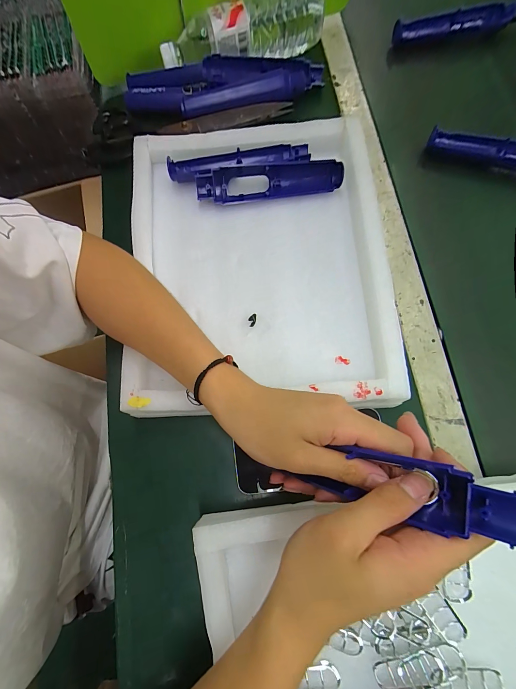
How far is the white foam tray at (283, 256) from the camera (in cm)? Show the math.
Edges: (351, 118), (353, 406)
Physical size ≈ 33.5 cm
Size in pixels = √((353 - 351)² + (406 - 118)²) = 288 px
Focal length ≈ 290 px
Depth = focal length · physical size / size in pixels = 290 · 33.5 / 288 = 33.7 cm
